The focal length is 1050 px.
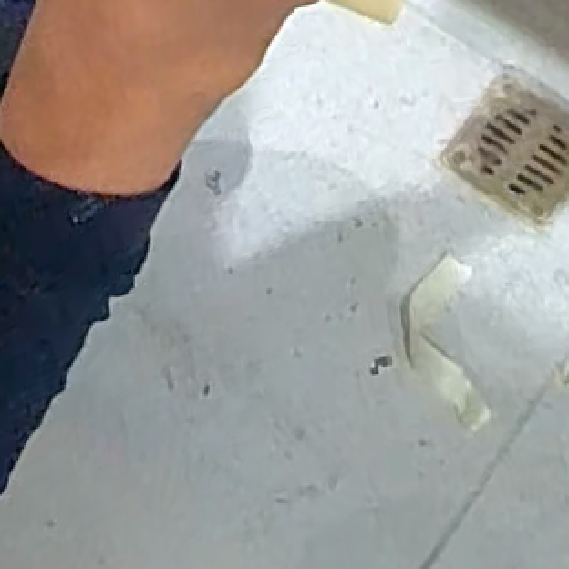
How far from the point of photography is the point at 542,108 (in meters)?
0.87

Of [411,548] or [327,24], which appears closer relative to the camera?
[411,548]

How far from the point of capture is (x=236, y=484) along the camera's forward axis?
0.79 metres

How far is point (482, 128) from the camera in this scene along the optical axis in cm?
86.3

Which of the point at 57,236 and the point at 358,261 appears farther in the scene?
the point at 358,261

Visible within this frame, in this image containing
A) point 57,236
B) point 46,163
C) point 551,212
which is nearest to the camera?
point 46,163

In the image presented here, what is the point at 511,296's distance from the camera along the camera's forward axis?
83.1cm

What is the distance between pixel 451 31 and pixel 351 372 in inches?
11.76

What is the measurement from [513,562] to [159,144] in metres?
0.59

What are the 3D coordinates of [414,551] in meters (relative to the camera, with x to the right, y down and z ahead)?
(0.093, 0.191, 0.791)

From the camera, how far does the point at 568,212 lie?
2.782 ft

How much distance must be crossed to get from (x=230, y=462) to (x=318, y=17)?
0.37 m

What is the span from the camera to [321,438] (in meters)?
0.80

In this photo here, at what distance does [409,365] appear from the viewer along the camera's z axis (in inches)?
32.02

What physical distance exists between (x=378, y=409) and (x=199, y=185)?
0.732 feet

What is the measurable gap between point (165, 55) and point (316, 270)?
0.59m

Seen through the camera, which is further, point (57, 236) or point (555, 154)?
point (555, 154)

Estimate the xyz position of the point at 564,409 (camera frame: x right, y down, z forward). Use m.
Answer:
(0.207, 0.091, 0.814)

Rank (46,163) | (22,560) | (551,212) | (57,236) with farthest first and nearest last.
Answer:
1. (551,212)
2. (22,560)
3. (57,236)
4. (46,163)

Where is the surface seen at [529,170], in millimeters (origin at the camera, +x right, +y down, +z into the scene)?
(195, -92, 855)

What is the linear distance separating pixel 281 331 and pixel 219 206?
0.363 ft

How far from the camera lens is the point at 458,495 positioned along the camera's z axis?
0.80m

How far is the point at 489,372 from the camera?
0.82 metres
